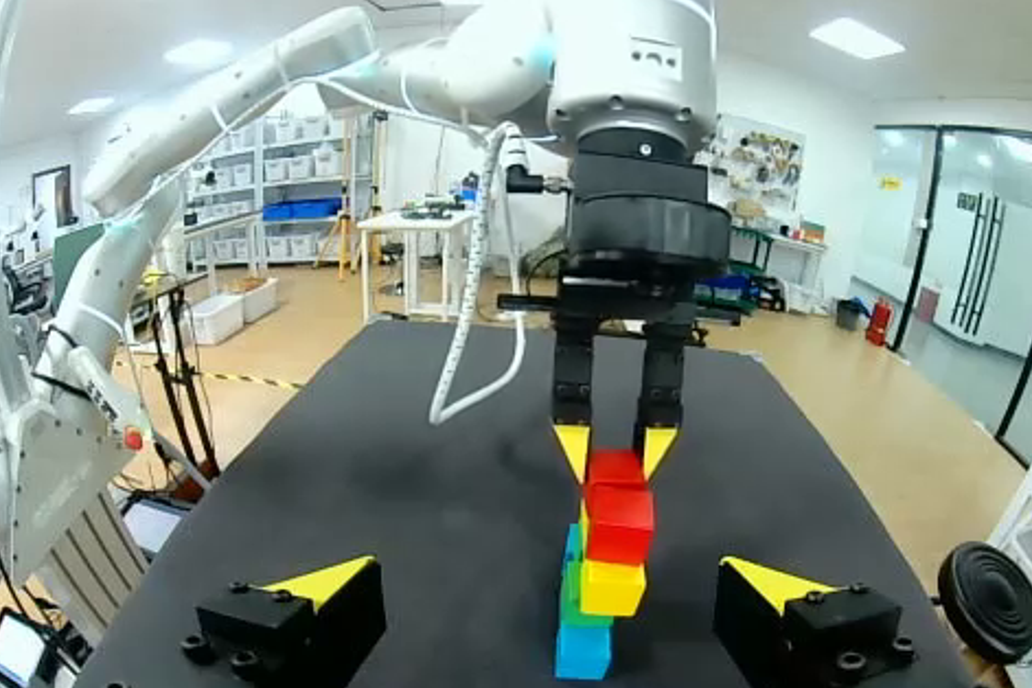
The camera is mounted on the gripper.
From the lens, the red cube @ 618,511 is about 9 in away.
